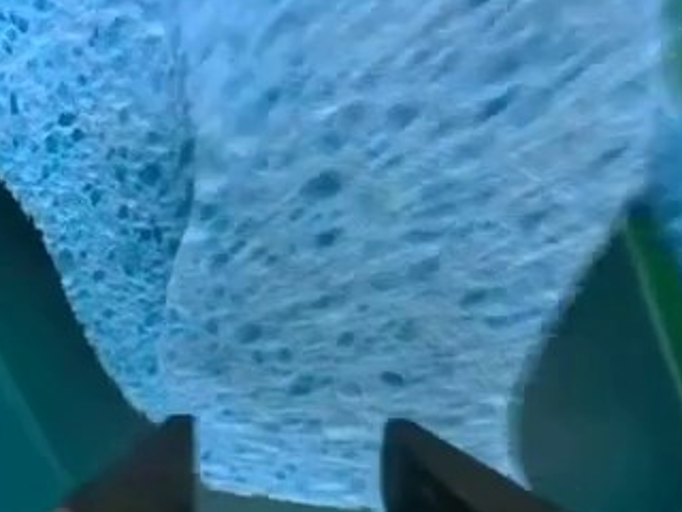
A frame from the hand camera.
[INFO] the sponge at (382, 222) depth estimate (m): 0.110
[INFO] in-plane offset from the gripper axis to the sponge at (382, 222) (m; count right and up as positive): [+0.013, +0.034]
